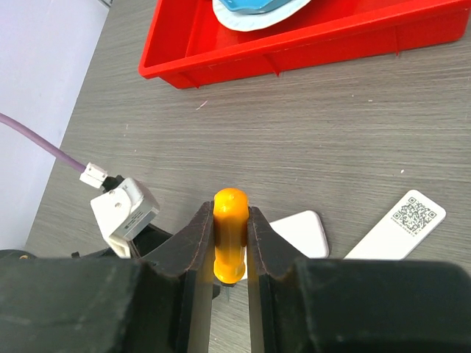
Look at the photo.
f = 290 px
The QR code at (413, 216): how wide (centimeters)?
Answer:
about 2.7 cm
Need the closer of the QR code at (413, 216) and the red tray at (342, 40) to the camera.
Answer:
the QR code
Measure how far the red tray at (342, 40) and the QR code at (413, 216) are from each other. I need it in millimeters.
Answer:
about 195 mm
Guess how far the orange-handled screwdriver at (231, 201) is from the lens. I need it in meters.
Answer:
about 0.119 m
